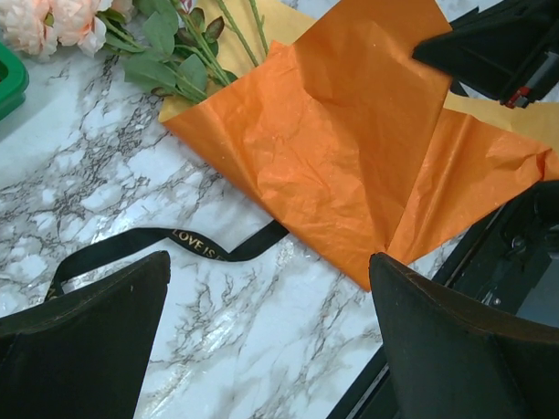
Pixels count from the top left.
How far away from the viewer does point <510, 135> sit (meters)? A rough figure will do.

Point <510, 135> sits about 0.44 m away.

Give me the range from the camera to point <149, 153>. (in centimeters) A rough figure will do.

Around 38 cm.

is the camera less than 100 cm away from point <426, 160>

yes

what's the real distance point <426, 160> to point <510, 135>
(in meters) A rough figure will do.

0.11 m or so.

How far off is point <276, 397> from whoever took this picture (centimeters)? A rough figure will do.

About 41 cm from the camera.

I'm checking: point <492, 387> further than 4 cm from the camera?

yes

